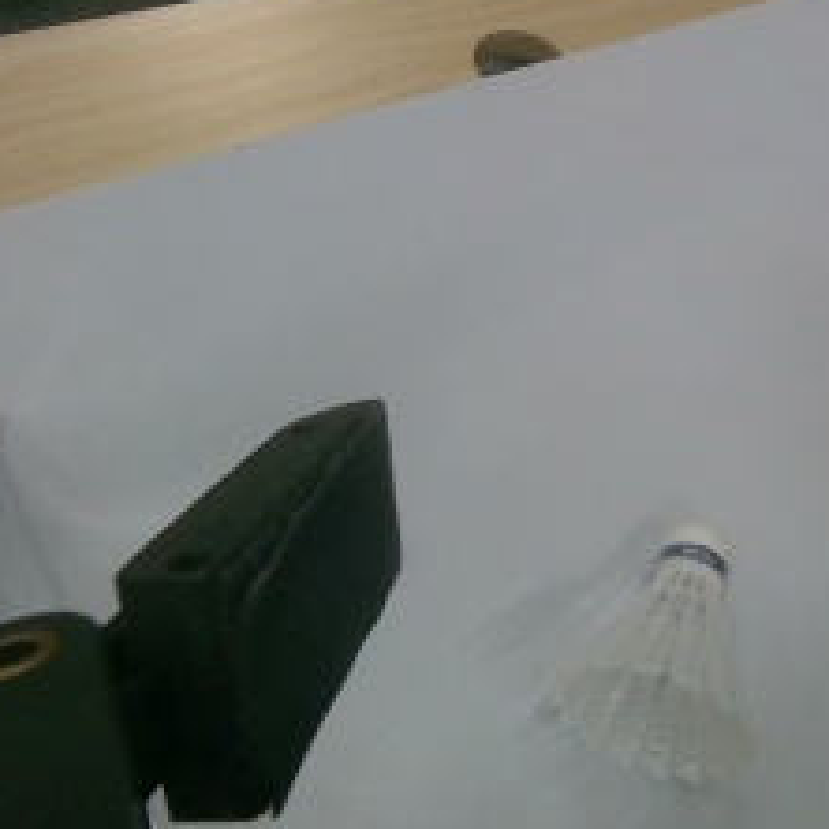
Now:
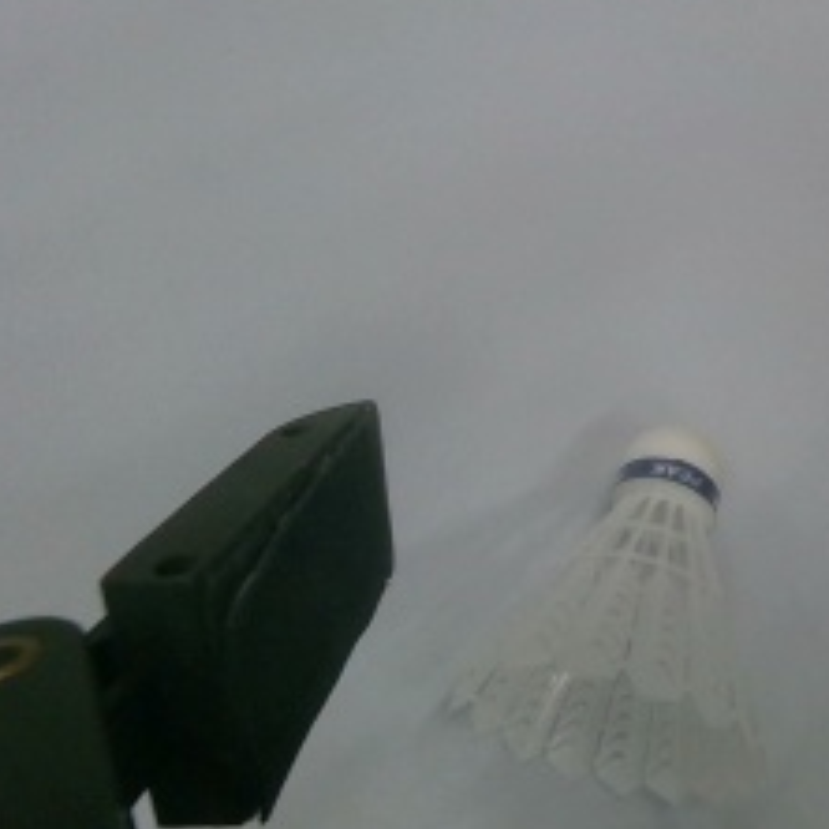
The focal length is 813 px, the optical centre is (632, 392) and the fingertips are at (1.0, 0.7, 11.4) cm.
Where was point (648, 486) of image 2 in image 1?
[680, 562]
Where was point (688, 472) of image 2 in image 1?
[707, 553]
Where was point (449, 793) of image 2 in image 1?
[542, 771]
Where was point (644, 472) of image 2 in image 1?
[676, 553]
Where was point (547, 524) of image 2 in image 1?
[609, 589]
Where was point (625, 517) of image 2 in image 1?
[664, 582]
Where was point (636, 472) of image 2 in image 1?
[671, 553]
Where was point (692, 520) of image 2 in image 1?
[709, 586]
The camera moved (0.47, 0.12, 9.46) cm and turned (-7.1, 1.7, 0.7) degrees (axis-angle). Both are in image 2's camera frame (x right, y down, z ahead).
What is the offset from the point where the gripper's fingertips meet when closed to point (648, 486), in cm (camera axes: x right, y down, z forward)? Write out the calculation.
Same point in image 1: (680, 562)
Lens distortion: small
Without the rotation = (680, 562) rotated by (7.1, -1.7, -0.7) degrees = (657, 458)
Parallax in y = 458 - 486 = -28 px
Pixels from centre = 458 - 392 = 66 px
Depth = (focal length × move down - pixels from centre × move ahead) / parallax = (813 × 0.12 - 66 × 9.46) / (-28) = (97.56 - 624.36) / (-28) = -526.8 / (-28) = 18.8 cm
Right of the camera = (x - centre x) × depth / focal length = (648 - 632) × 18.8 / 813 = 0.4 cm
Down from the camera = (y - centre y) × depth / focal length = (486 - 392) × 18.8 / 813 = 2.2 cm
Offset = (right, down, depth) - fingertips = (0.4, 2.2, 18.8) - (1.0, 0.7, 11.4) = (-0.6, 1.5, 7.4) cm
Is that point where the fingertips would close? no
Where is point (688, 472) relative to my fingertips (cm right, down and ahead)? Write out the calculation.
Same point in image 1: (707, 553)
Lens distortion: small
Without the rotation = (707, 553) rotated by (7.1, -1.7, -0.7) degrees = (683, 449)
Parallax in y = 449 - 472 = -23 px
Pixels from centre = 449 - 392 = 57 px
Depth = (focal length × move down - pixels from centre × move ahead) / parallax = (813 × 0.12 - 57 × 9.46) / (-23) = (97.56 - 539.22) / (-23) = -441.66 / (-23) = 19.2 cm
Right of the camera = (x - centre x) × depth / focal length = (688 - 632) × 19.2 / 813 = 1.3 cm
Down from the camera = (y - centre y) × depth / focal length = (472 - 392) × 19.2 / 813 = 1.9 cm
Offset = (right, down, depth) - fingertips = (1.3, 1.9, 19.2) - (1.0, 0.7, 11.4) = (0.3, 1.2, 7.8) cm
Is that point where the fingertips would close? no
